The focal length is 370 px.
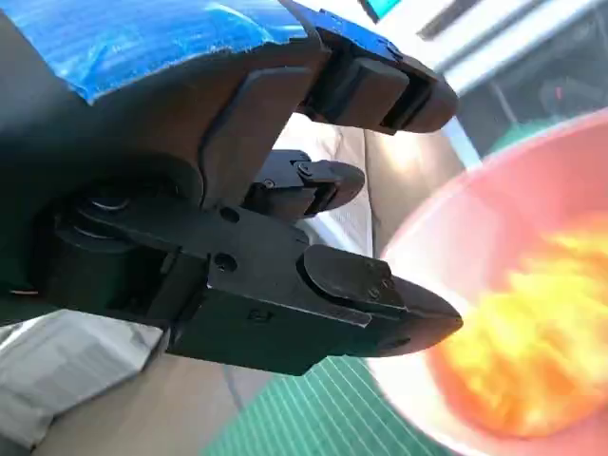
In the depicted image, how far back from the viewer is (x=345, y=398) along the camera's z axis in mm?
311

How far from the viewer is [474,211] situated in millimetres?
266

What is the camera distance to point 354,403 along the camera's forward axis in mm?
300

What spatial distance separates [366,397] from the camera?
0.296 meters

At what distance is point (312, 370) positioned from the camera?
1.204 ft

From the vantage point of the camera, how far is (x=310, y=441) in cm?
29.9

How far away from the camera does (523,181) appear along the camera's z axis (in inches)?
9.97

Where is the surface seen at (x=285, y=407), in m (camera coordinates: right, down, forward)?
(-0.016, 0.167, 0.350)

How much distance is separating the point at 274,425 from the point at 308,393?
1.67 inches

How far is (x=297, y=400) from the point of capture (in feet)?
1.136

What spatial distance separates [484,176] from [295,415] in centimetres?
25.5

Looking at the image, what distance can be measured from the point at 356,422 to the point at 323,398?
4.9cm

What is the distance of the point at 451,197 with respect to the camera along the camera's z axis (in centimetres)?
26.8

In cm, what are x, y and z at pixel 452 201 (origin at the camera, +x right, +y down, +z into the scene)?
(10.8, -2.1, 26.8)

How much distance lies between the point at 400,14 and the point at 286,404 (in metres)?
0.909

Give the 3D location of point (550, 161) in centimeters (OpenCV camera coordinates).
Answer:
(16.1, -4.5, 24.0)
